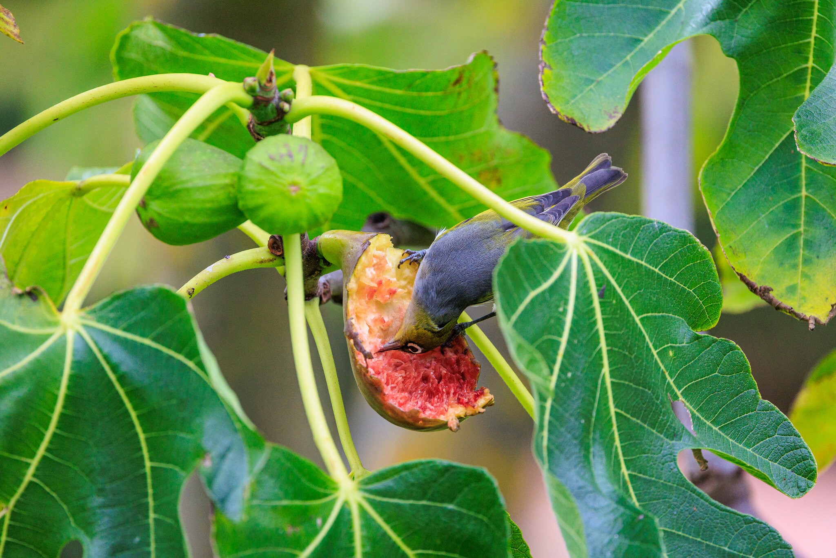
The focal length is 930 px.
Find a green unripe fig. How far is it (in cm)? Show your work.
Pixel: (190, 194)
Opposite edges: (150, 233), (232, 155)
Size in pixels = sqrt((232 - 150)**2 + (233 - 155)**2) = 113 px
Real size ~ 3.4 cm
Distance from the camera = focal length * real size / size in pixels = 930 * 3.4 / 113 = 28.0 cm
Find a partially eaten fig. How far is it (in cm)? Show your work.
Pixel: (379, 321)
Opposite edges: (335, 231), (452, 430)
Size in pixels = sqrt((452 - 335)**2 + (430 - 231)**2) = 231 px
Real size ~ 8.2 cm
Distance from the camera = focal length * real size / size in pixels = 930 * 8.2 / 231 = 33.0 cm
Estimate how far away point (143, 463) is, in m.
0.267
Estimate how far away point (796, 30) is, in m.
0.326
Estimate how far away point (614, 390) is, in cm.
28.3
